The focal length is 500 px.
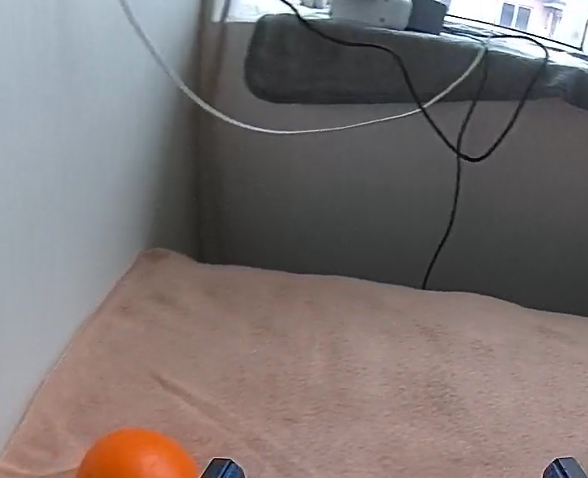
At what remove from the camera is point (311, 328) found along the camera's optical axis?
341 mm

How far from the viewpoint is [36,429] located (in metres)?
0.242

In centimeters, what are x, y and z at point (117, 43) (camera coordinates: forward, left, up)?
(32.0, 12.8, 14.1)

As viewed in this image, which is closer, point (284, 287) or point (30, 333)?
point (30, 333)

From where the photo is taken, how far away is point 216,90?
49.7cm

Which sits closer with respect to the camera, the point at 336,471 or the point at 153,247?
the point at 336,471

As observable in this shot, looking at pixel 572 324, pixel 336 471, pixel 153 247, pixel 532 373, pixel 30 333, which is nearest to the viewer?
pixel 336 471

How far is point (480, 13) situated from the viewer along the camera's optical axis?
1124mm

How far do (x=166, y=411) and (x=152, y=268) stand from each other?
15.4 cm

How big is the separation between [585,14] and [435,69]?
37.71 inches

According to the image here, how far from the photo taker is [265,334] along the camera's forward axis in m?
0.335

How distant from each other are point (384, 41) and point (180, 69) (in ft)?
0.624

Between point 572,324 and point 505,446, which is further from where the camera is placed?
point 572,324

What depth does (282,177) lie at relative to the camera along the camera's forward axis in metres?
0.520

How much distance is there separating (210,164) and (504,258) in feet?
1.090

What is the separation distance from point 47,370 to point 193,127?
0.305 m

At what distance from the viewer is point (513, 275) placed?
1.666 feet

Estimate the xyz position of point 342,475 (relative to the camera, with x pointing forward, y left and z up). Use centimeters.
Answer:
(23.4, -2.2, -12.0)

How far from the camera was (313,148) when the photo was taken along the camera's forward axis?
0.500 meters

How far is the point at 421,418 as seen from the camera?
271mm

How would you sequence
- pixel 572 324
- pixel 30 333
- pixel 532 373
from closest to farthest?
1. pixel 30 333
2. pixel 532 373
3. pixel 572 324

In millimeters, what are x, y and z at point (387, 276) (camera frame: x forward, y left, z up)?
(537, -101, -40)

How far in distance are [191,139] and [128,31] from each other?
7.44 inches
